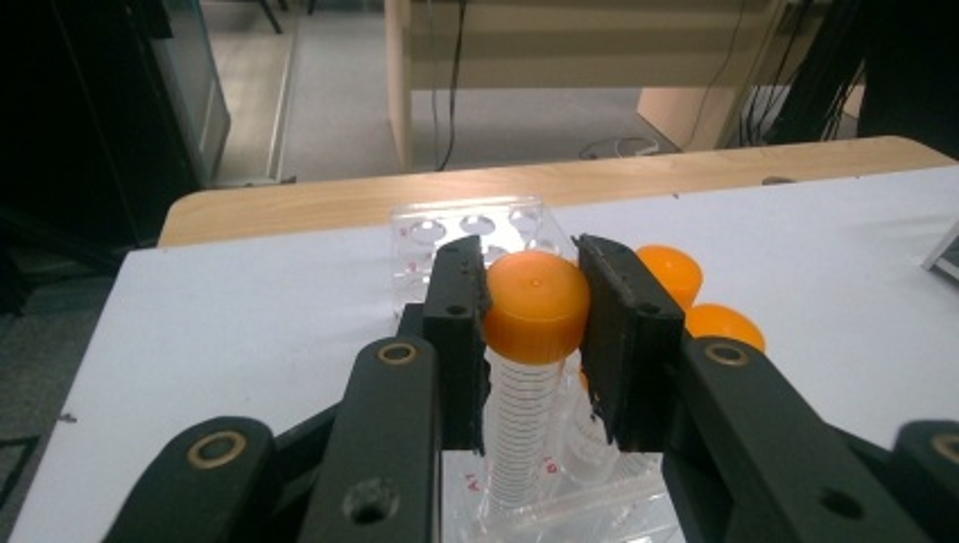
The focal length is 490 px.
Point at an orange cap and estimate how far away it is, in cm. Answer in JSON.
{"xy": [534, 324], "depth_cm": 9.6}
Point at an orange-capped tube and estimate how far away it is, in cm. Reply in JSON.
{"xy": [713, 320], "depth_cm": 10.9}
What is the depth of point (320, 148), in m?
1.811
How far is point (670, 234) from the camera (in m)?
0.362
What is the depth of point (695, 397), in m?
0.068
